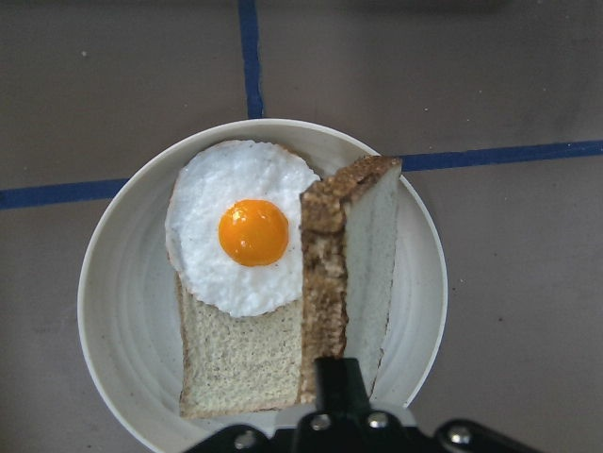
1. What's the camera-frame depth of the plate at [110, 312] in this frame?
22.7 centimetres
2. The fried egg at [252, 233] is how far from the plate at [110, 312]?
8.5 centimetres
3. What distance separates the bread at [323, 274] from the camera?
15.5 centimetres
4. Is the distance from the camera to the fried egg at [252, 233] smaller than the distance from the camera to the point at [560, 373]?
yes
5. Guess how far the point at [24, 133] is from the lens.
22.4 centimetres
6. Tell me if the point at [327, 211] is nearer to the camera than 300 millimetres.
yes
